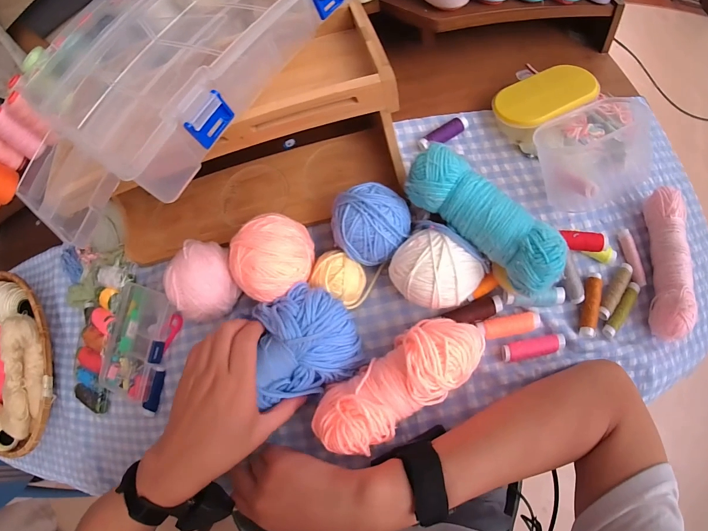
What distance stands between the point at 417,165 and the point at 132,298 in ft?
1.089

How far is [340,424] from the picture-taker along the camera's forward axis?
0.833 feet

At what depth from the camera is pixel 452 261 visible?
276 mm

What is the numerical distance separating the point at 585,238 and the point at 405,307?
18.8cm

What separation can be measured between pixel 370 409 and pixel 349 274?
11.5 cm

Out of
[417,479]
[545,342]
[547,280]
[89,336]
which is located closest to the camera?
[417,479]

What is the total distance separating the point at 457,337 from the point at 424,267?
5.9 centimetres

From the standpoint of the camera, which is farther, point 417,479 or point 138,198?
point 138,198

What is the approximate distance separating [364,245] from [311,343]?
9.1 cm

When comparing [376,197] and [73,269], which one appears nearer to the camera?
[376,197]

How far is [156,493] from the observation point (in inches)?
8.24

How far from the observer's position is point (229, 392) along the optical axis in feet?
0.800

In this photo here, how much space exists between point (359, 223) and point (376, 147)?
124 mm

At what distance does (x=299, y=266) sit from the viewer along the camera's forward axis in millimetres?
303

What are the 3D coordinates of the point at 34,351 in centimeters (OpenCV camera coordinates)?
(-39.0, 11.6, 30.9)

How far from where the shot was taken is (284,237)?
29.6 centimetres

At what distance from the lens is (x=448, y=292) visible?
0.280 meters

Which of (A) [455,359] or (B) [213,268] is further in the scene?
(B) [213,268]

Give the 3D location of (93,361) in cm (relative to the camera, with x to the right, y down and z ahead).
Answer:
(-29.8, 11.8, 33.0)

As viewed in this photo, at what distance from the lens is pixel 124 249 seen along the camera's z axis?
1.168ft

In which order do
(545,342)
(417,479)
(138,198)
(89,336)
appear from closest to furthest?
(417,479), (545,342), (89,336), (138,198)

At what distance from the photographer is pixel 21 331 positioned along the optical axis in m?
0.286

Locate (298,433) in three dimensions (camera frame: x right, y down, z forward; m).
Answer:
(-0.048, 0.161, 0.316)
